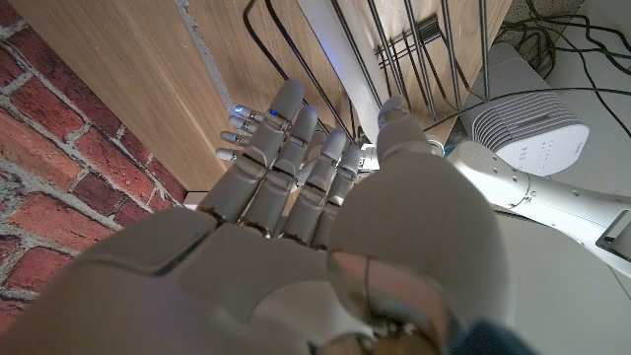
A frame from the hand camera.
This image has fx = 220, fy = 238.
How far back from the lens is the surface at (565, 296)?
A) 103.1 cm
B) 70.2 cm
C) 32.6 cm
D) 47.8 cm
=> A)
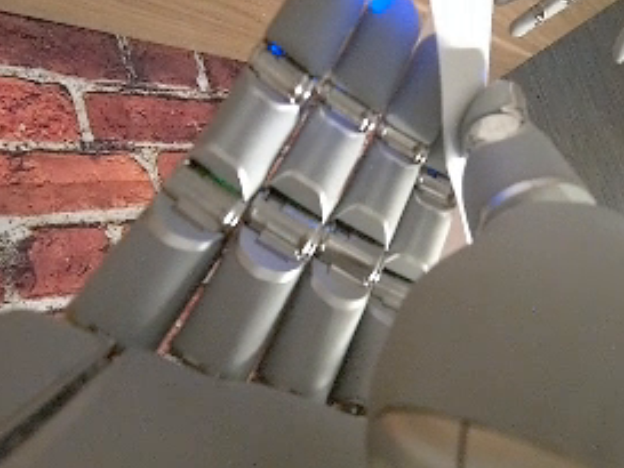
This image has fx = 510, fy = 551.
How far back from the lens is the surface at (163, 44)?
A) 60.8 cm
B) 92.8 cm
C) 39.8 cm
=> A)
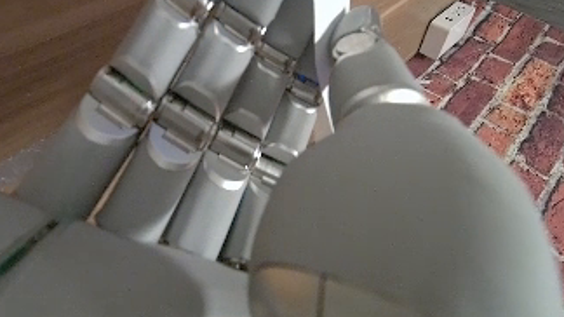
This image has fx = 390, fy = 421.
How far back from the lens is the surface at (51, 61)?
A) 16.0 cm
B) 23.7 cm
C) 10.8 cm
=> B)
